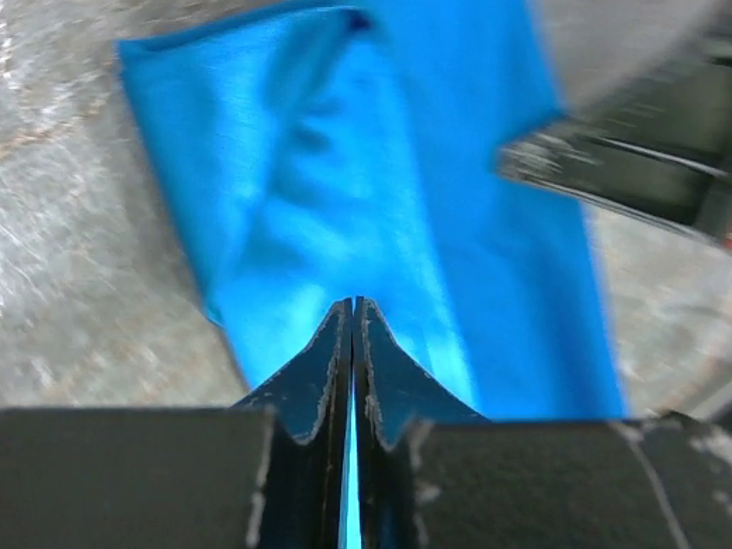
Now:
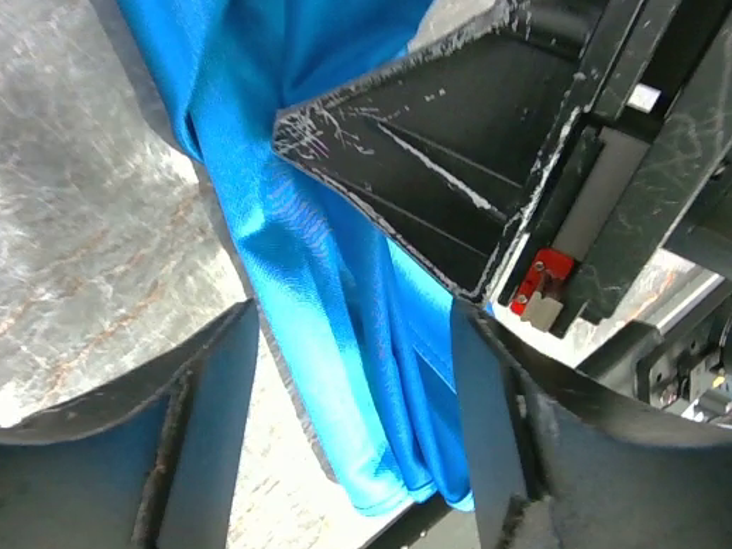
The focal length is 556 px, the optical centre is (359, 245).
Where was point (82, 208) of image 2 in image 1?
[136, 288]
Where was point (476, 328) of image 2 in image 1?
on the gripper
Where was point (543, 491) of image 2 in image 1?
on the gripper
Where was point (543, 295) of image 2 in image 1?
moved
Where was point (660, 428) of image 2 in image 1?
on the gripper
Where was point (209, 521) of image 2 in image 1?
on the gripper
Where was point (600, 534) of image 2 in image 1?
on the gripper
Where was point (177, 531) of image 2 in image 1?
on the gripper
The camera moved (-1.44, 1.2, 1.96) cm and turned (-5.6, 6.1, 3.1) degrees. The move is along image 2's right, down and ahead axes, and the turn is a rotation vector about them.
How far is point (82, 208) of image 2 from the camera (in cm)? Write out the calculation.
In image 1: (136, 288)
Lens distortion: small
Without the rotation = (136, 288) rotated by (5.6, -6.1, -3.1) degrees = (66, 249)
Shift in y = 249 - 208 = 41 px
Pixels from centre = 249 - 245 = 4 px
Depth = (focal length * move down - pixels from centre * move ahead) / shift = (556 * 1.2 - 4 * 1.96) / 41 = (667.2 - 7.84) / 41 = 659.36 / 41 = 16.1 cm
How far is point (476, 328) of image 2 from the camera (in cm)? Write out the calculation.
In image 1: it moves with the camera, so can't triangulate
Depth by eye: about 12.6 cm
